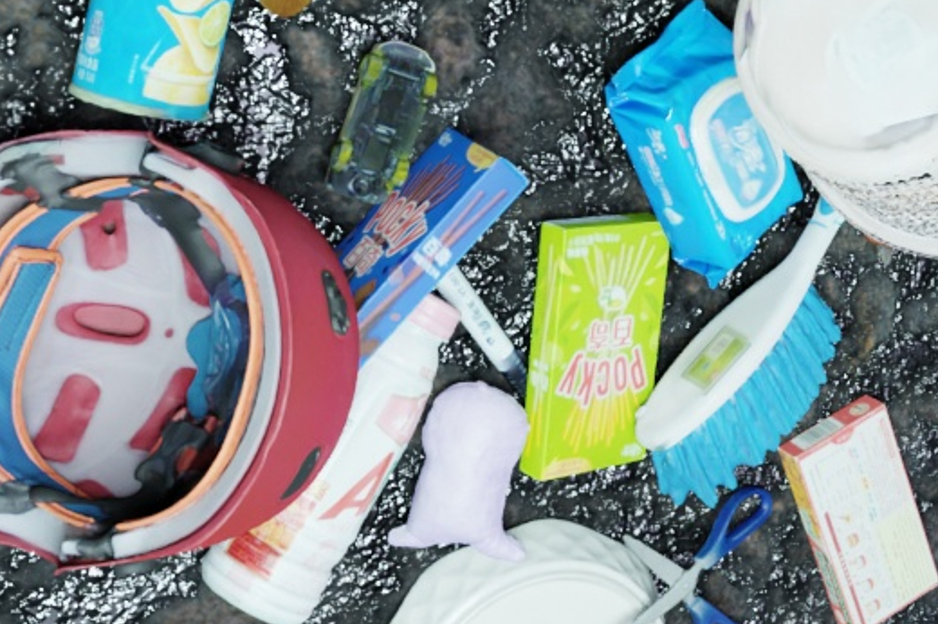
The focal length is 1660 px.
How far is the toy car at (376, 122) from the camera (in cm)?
91.9
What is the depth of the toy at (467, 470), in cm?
98.4
